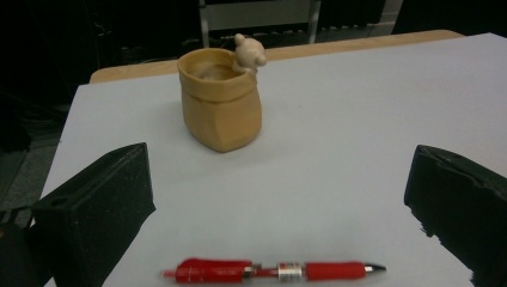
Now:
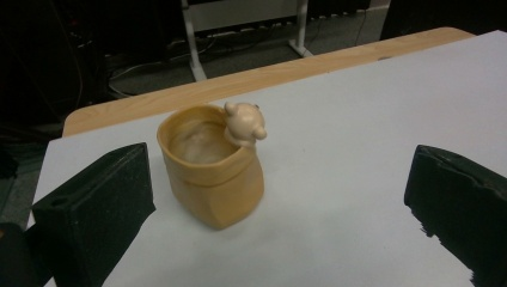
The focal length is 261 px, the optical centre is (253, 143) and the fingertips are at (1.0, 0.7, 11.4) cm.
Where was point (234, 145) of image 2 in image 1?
[239, 73]
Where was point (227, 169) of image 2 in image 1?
[232, 88]
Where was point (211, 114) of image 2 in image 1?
[222, 57]
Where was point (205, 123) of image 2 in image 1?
[216, 66]
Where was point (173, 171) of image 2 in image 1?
[187, 90]
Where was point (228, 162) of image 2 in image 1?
[234, 82]
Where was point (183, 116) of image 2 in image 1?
[198, 56]
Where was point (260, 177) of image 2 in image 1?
[258, 111]
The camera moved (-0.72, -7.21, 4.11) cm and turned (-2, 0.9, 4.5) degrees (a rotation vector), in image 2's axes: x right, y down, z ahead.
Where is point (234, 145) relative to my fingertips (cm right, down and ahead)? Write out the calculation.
Match in image 1: (239, 73)
Lens distortion: small
With the camera's turn undone = (239, 73) rotated by (2, -0.9, -4.5) degrees = (229, 65)
Disparity in y = 65 - 145 = -80 px
Pixels from centre = 65 - 143 = -78 px
Depth = (focal length * move down - pixels from centre * move ahead) / disparity = (261 * (-7.21) - (-78) * 4.11) / (-80) = (-1881.81 - (-320.58)) / (-80) = -1561.23 / (-80) = 19.5 cm
Right of the camera = (x - centre x) * depth / focal length = (234 - 253) * 19.5 / 261 = -1.4 cm
Down from the camera = (y - centre y) * depth / focal length = (145 - 143) * 19.5 / 261 = 0.1 cm
From the fingertips = (right, down, depth) - fingertips = (-1.4, 0.1, 19.5) - (1.0, 0.7, 11.4) = (-2.4, -0.6, 8.1) cm
Between the fingers? no
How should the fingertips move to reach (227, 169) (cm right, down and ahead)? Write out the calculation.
Match in image 1: (232, 88)
Lens distortion: small
With the camera's turn undone = (232, 88) rotated by (2, -0.9, -4.5) degrees = (223, 80)
Disparity in y = 80 - 169 = -89 px
Pixels from centre = 80 - 143 = -63 px
Depth = (focal length * move down - pixels from centre * move ahead) / disparity = (261 * (-7.21) - (-63) * 4.11) / (-89) = (-1881.81 - (-258.93)) / (-89) = -1622.88 / (-89) = 18.2 cm
Right of the camera = (x - centre x) * depth / focal length = (227 - 253) * 18.2 / 261 = -1.8 cm
Down from the camera = (y - centre y) * depth / focal length = (169 - 143) * 18.2 / 261 = 1.8 cm
From the fingertips = (right, down, depth) - fingertips = (-1.8, 1.8, 18.2) - (1.0, 0.7, 11.4) = (-2.8, 1.1, 6.8) cm
Between the fingers? no
